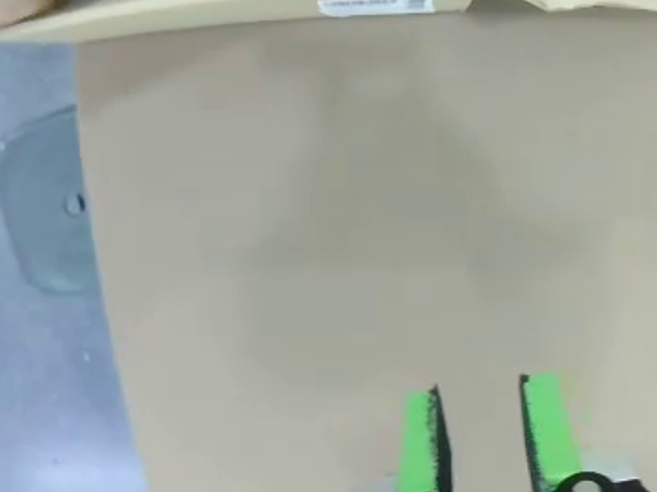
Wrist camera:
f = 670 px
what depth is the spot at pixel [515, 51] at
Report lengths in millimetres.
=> 355 millimeters.
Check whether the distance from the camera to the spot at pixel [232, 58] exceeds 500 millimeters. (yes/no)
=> No.
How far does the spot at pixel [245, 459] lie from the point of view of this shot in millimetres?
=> 441 millimeters.
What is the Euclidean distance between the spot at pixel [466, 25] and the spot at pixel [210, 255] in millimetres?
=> 202 millimeters.
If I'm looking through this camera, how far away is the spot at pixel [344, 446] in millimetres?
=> 429 millimeters.
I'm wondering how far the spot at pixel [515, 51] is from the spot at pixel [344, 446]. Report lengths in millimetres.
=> 269 millimeters.
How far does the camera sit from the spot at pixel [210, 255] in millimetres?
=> 406 millimeters.
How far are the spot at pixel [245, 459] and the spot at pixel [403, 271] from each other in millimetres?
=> 171 millimeters.
